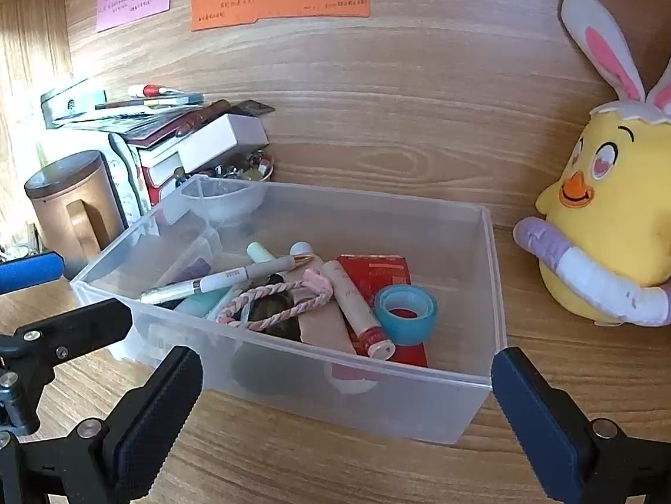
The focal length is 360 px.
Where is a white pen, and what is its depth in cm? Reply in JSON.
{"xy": [245, 274], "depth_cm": 26.1}
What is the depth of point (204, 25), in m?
0.333
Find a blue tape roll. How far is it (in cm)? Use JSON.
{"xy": [415, 330], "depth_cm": 20.7}
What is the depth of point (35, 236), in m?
0.364
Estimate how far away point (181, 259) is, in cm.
30.5
